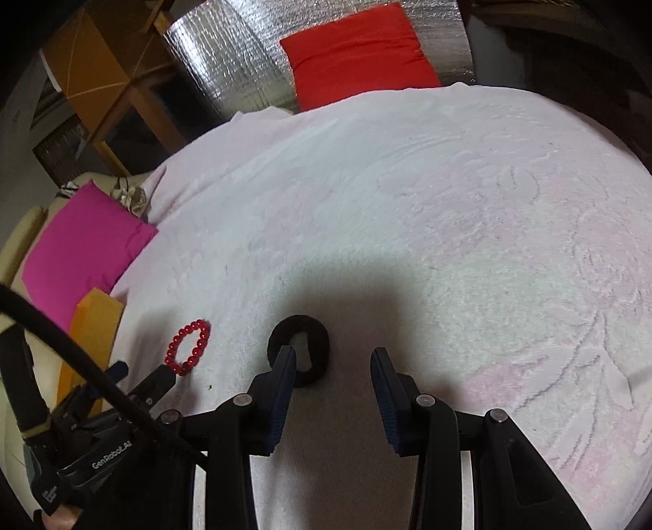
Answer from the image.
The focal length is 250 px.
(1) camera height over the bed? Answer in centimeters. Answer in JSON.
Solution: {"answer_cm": 13.7}
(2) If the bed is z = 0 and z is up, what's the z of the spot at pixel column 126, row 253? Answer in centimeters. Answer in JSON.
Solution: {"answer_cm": 2.3}
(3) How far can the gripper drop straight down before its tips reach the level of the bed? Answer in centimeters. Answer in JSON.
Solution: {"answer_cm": 1.8}
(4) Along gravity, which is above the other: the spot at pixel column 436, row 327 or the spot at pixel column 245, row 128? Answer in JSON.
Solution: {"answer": "spot at pixel column 245, row 128"}
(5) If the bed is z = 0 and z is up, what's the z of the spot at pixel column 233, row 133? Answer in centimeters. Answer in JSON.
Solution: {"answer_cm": 5.0}
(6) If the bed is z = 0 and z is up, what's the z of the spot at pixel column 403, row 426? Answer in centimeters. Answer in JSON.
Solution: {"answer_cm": 5.0}
